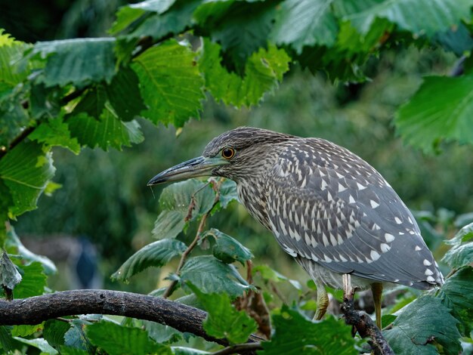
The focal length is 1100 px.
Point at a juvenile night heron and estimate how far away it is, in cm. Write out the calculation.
Pixel: (320, 208)
Opposite edges: (209, 143), (440, 283)
Span in the image = √((440 − 209)² + (283 − 143)²) = 270 px
Real span ≈ 44.6 cm
Distance = focal length × real span ÷ span in the image = 1100 × 44.6 ÷ 270 = 181.7 cm
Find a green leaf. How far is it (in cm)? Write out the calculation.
Pixel: (252, 79)
Opposite edges: (205, 77), (288, 69)
Span in the image = √((288 − 205)² + (77 − 69)²) = 83 px
Real span ≈ 10.4 cm
Distance = focal length × real span ÷ span in the image = 1100 × 10.4 ÷ 83 = 137.8 cm
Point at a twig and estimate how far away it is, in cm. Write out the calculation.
Pixel: (196, 238)
Opposite edges: (167, 297), (220, 180)
Span in the image = √((220 − 167)² + (297 − 180)²) = 128 px
Real span ≈ 17.7 cm
Distance = focal length × real span ÷ span in the image = 1100 × 17.7 ÷ 128 = 152.1 cm
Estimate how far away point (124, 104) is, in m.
1.223
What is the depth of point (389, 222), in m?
1.747
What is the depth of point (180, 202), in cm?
162.8
